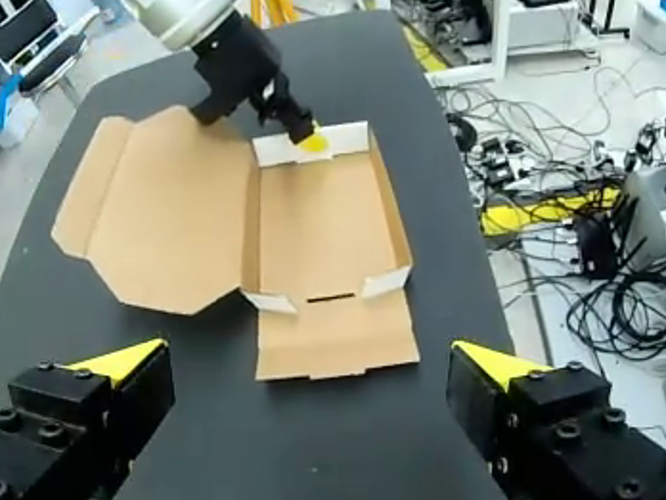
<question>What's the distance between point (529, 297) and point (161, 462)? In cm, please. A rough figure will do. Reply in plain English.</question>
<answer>The distance from point (529, 297) to point (161, 462) is 102 cm.</answer>
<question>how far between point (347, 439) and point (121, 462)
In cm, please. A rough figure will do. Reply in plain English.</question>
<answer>A string stretched from point (347, 439) to point (121, 462) would measure 27 cm.</answer>
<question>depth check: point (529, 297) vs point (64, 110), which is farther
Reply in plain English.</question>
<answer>From the camera's viewpoint, the farther of point (529, 297) and point (64, 110) is point (64, 110).</answer>
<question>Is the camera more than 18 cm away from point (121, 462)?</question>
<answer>No.</answer>
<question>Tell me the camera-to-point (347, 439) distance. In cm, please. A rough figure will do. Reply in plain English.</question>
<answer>From where the picture was taken, point (347, 439) is about 32 cm away.</answer>
